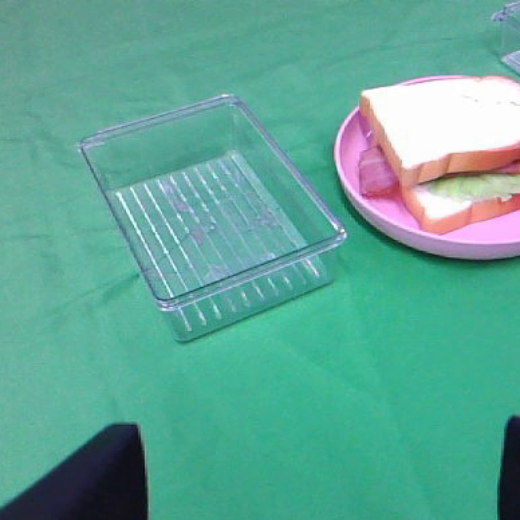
Is the orange crust at (481,160) left or right of the gripper, and by how much?
A: left: 12.5 cm
B: right: 12.5 cm
Answer: B
